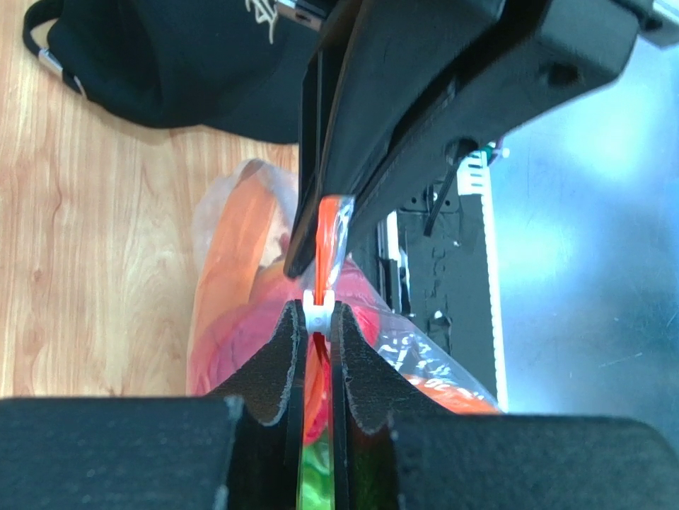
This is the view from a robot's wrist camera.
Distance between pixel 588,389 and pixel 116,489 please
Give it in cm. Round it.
59 centimetres
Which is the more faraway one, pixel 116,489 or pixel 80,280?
Pixel 80,280
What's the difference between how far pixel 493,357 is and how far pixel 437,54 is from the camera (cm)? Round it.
38 centimetres
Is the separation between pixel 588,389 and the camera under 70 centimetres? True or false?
True
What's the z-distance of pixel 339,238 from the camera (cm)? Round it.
14 centimetres
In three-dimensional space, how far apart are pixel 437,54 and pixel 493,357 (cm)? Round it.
43 centimetres
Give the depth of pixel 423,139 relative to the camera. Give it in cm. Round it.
12 centimetres
